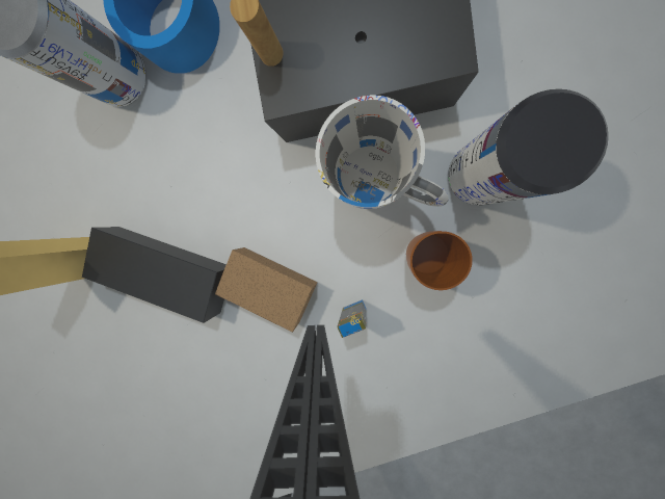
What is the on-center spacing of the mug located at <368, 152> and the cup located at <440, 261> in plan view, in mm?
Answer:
108 millimeters
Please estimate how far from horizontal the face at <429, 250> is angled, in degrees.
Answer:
0 degrees
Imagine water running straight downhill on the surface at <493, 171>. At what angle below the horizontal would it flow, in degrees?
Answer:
90 degrees
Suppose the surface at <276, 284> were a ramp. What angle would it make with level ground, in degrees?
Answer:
0 degrees
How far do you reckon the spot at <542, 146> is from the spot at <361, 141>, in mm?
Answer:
159 millimeters
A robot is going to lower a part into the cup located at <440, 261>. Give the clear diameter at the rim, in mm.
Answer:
50 millimeters
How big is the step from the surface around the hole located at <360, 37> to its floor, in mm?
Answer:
7 millimeters
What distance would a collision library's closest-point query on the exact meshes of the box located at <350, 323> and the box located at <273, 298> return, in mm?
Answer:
40 millimeters
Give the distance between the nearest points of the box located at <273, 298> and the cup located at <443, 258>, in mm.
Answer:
103 millimeters
